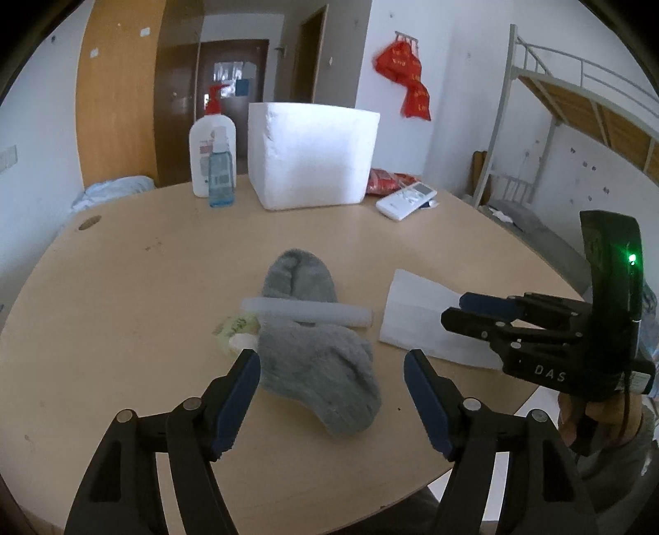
> How far are the point at x=407, y=108 and the crumpled grey knit sock at pixel x=317, y=366 from each other? Use centimeters. Reply in plain English.
It's about 186.7 cm.
> Work out whether the point at x=376, y=472 or the pale wooden desk at pixel x=124, y=296 is the more distant one. Reply in plain English.
The pale wooden desk at pixel x=124, y=296, it's more distant.
> In terms of distance from the camera, by what margin does the translucent white tube at pixel x=307, y=312 exceed the crumpled grey knit sock at pixel x=317, y=366? Use centimeters. Reply in plain English.
Estimated 4.7 cm.
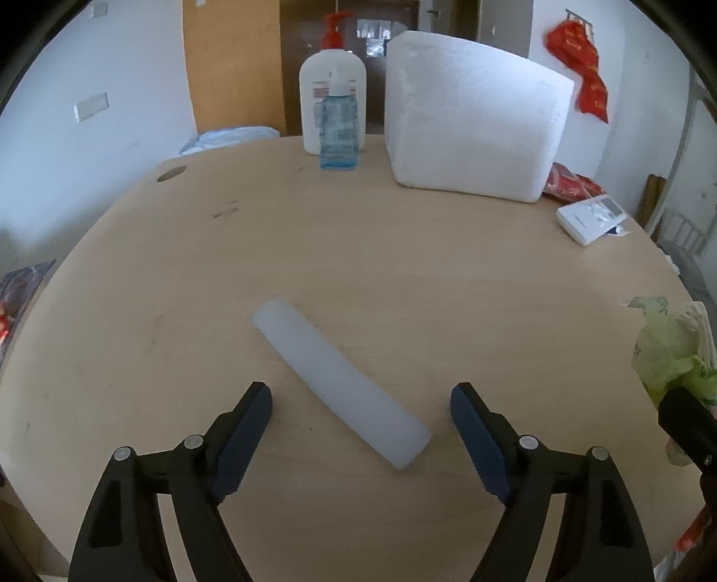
> How far are the point at x=556, y=400 and the small blue bottle at pixel x=339, y=130 from each other? Use centimeters. Reply in plain English.
It's about 30.3 cm.
> Work out whether the small blue bottle at pixel x=339, y=130 or the long white foam bar at pixel x=339, y=381 is the more distant one. Reply in plain English.
The small blue bottle, it's more distant.
> In terms of distance from the camera, by what margin does the large white foam block at pixel x=474, y=117 exceed the point at x=299, y=511? Use centimeters. Reply in plain English.
Estimated 9.6 cm.
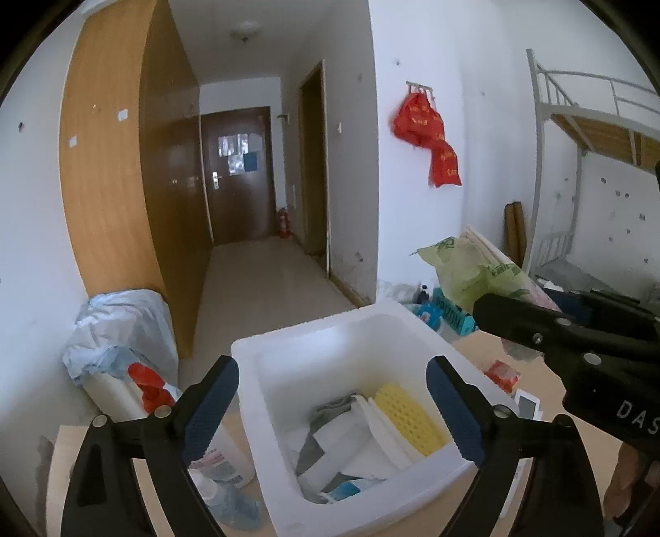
> How far are the point at x=432, y=366 and the point at x=395, y=466 from each other? Use centimeters. Reply in plain English.
It's about 16.4 cm.
> Work out whether the point at x=150, y=183 or the white foam box at pixel x=330, y=331 is the more distant one. Reply in plain English.
The point at x=150, y=183, it's more distant.
> In terms of distance from the camera, by what margin does the point at x=334, y=198 exceed the point at x=404, y=399? Use centimeters. Reply in plain English.
Estimated 167.2 cm.
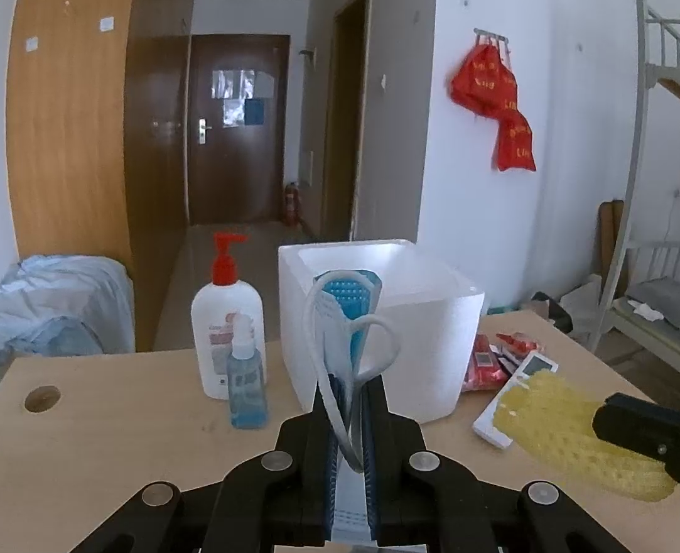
> How far are the small blue spray bottle at pixel x=245, y=375 and the point at x=107, y=48 from each other? Use centimeters. Reply in plain English.
It's about 150.2 cm.
> Work out whether the lotion pump bottle at pixel x=226, y=325 or the point at x=399, y=26 is the more distant one. Reply in plain English.
The point at x=399, y=26, it's more distant.
